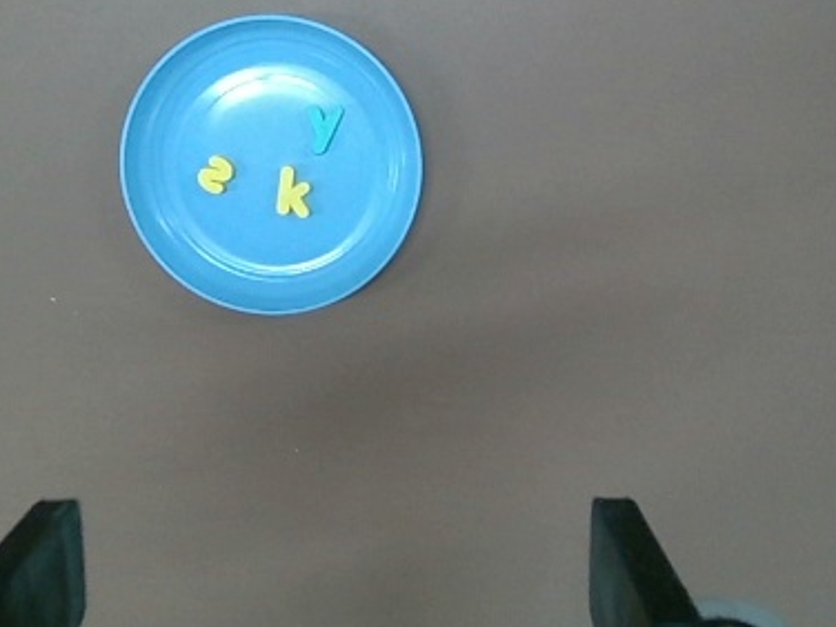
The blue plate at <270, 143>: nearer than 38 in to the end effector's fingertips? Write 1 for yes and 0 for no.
1

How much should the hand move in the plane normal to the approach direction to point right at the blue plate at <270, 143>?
left 2.9 in, up 2.3 in

